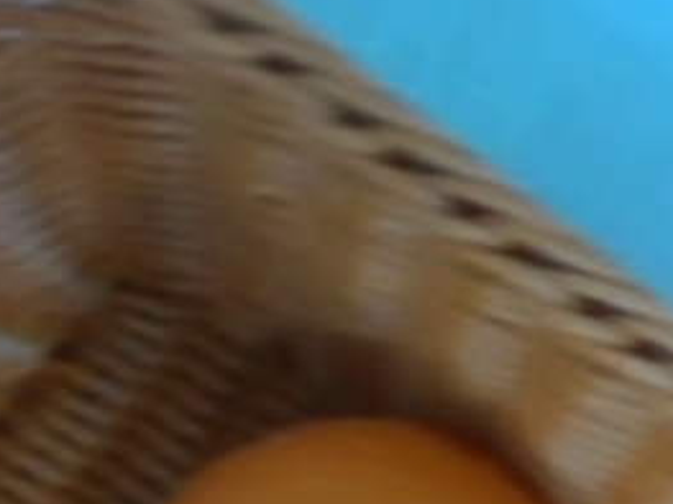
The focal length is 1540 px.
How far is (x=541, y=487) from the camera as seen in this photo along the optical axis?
0.274m

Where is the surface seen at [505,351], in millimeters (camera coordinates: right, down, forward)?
(27, 16, 247)

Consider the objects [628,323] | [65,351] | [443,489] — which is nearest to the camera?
[628,323]

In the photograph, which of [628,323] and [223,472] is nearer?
[628,323]

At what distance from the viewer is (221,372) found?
1.028ft

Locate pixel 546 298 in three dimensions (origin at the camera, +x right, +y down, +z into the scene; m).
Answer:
(0.031, 0.007, 0.225)

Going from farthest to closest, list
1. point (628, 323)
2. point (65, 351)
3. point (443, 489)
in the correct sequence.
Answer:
1. point (65, 351)
2. point (443, 489)
3. point (628, 323)

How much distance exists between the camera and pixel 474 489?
26.5cm

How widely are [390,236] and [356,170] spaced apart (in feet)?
0.050

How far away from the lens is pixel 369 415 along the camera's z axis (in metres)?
0.299

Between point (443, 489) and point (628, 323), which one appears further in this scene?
point (443, 489)

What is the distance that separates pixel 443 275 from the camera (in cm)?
24.0

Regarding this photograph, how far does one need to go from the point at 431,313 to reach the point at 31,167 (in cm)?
7.5

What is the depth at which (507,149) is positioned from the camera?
330 millimetres

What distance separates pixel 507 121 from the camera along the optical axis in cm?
33.2

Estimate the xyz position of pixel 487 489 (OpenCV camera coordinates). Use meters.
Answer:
(0.026, 0.042, 0.267)

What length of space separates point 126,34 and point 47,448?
4.37 inches

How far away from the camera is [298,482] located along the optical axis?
0.263 metres

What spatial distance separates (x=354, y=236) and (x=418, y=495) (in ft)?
0.151

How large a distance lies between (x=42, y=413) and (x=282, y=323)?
0.185 feet

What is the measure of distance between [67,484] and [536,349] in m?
0.117

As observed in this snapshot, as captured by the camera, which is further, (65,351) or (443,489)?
(65,351)

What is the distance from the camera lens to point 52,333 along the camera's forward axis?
12.40 inches
